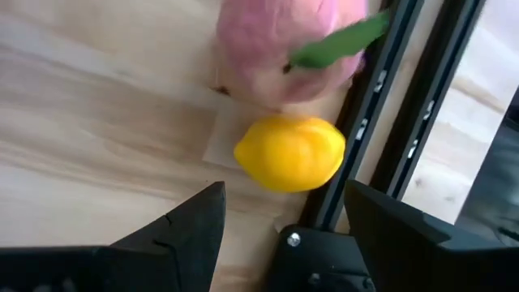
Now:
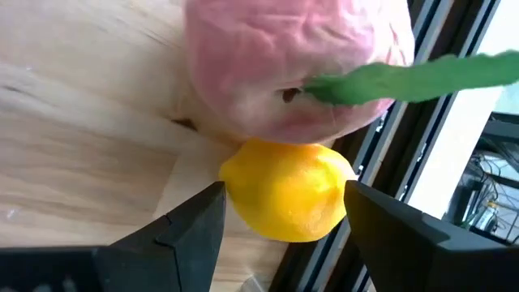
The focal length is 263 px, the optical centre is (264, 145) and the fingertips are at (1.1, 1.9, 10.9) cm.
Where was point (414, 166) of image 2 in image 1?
[421, 123]
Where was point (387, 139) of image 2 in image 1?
[387, 97]
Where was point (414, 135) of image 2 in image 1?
[420, 94]
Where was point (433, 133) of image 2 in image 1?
[440, 91]
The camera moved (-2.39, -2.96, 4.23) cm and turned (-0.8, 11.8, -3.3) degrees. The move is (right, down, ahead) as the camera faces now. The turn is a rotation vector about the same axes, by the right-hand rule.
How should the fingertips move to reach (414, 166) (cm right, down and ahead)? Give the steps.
In image 1: (421, 123)
Lens distortion: small
Corrected for the turn = (421, 123) rotated by (0.8, -11.8, 3.3) degrees = (356, 128)
Shift in x = 356 - 414 = -58 px
Pixels from centre = 356 - 264 = 92 px
Depth = (focal length * move right - pixels from centre * move ahead) / shift = (263 * (-2.39) - 92 * 4.23) / (-58) = (-628.57 - 389.16) / (-58) = -1017.73 / (-58) = 17.5 cm
Right of the camera = (x - centre x) * depth / focal length = (414 - 264) * 17.5 / 263 = 10.0 cm
Down from the camera = (y - centre y) * depth / focal length = (166 - 145) * 17.5 / 263 = 1.4 cm
Offset = (right, down, depth) - fingertips = (10.0, 1.4, 17.5) - (1.1, 1.9, 10.9) = (8.9, -0.5, 6.6) cm
If I closed now, would that point be between the fingertips? no
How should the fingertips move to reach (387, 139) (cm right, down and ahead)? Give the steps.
In image 1: (387, 97)
Lens distortion: small
Corrected for the turn = (387, 97) rotated by (0.8, -11.8, 3.3) degrees = (329, 102)
Shift in x = 329 - 387 = -58 px
Pixels from centre = 329 - 264 = 65 px
Depth = (focal length * move right - pixels from centre * move ahead) / shift = (263 * (-2.39) - 65 * 4.23) / (-58) = (-628.57 - 274.95) / (-58) = -903.52 / (-58) = 15.6 cm
Right of the camera = (x - centre x) * depth / focal length = (387 - 264) * 15.6 / 263 = 7.3 cm
Down from the camera = (y - centre y) * depth / focal length = (139 - 145) * 15.6 / 263 = -0.4 cm
Offset = (right, down, depth) - fingertips = (7.3, -0.4, 15.6) - (1.1, 1.9, 10.9) = (6.2, -2.3, 4.7) cm
If I closed now, would that point be between the fingertips? no
